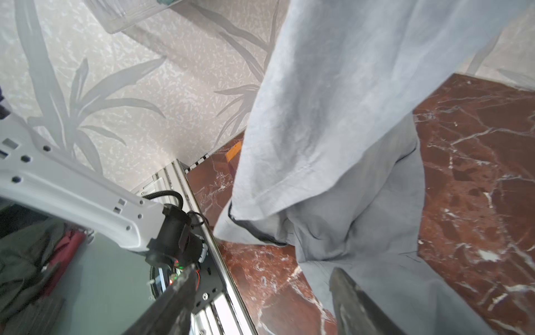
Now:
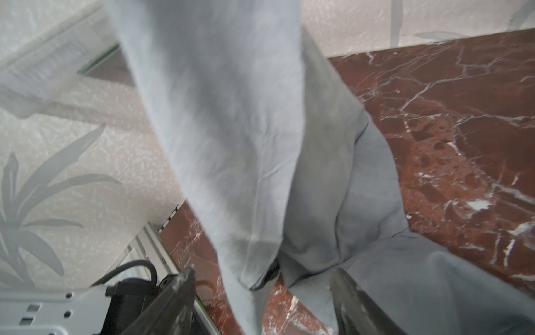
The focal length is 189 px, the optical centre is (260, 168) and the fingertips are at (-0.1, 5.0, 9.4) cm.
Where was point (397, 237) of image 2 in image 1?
[403, 256]
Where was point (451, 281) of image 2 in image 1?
[439, 305]
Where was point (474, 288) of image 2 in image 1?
[456, 316]
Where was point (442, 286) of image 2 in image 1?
[430, 306]
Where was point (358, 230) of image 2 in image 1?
[370, 237]
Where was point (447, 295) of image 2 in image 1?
[431, 313]
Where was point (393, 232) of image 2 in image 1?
[402, 250]
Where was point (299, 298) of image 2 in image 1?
[302, 270]
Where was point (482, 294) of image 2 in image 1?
[460, 323]
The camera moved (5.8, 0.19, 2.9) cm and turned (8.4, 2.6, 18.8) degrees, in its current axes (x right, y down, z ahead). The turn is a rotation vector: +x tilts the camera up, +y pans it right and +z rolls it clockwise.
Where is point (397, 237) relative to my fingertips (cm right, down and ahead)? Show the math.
In image 1: (403, 256)
Lens distortion: small, but non-square pixels can throw off triangulation
Depth by eye ≈ 25.8 cm
Right of the camera ≈ 18.8 cm
Down from the camera ≈ 8.9 cm
From the fingertips = (right, down, depth) - fingertips = (18.8, 8.9, 25.8) - (-0.1, 5.0, 9.4) = (18.9, 3.9, 16.4) cm
If I closed now, would that point be between the fingertips? no
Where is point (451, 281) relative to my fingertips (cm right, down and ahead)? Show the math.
In image 1: (439, 305)
Lens distortion: small, but non-square pixels can throw off triangulation
Depth by eye ≈ 21.1 cm
Right of the camera ≈ 21.5 cm
Down from the camera ≈ 11.8 cm
From the fingertips = (right, down, depth) - fingertips = (21.5, 11.8, 21.1) - (-0.1, 5.0, 9.4) = (21.6, 6.8, 11.7) cm
If I closed now, would that point be between the fingertips? no
